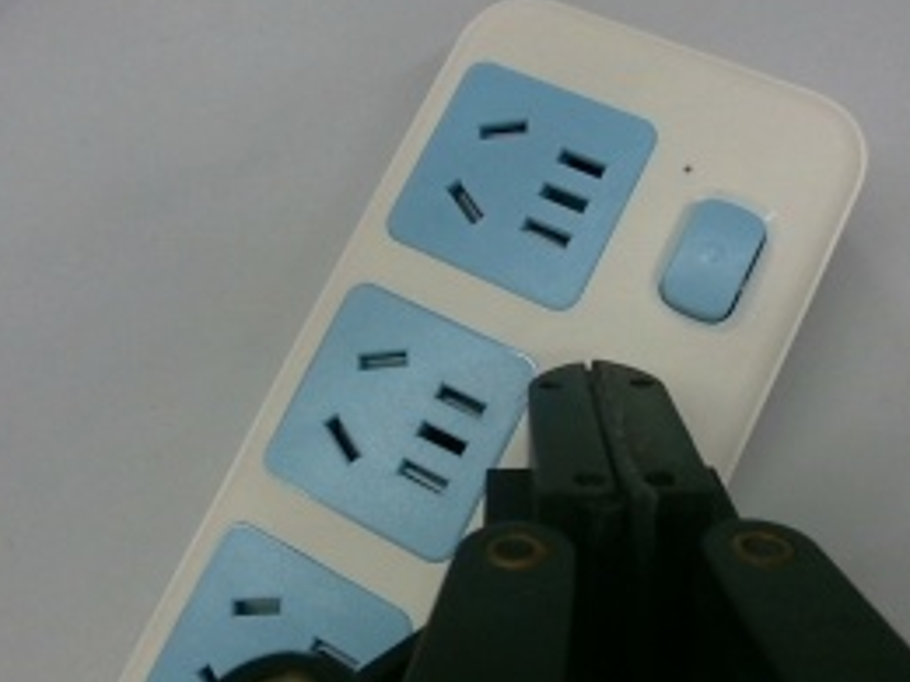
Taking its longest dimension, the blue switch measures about eighteen millimetres.
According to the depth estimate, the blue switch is one hundred fourteen millimetres from the camera.
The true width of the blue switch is twelve millimetres.
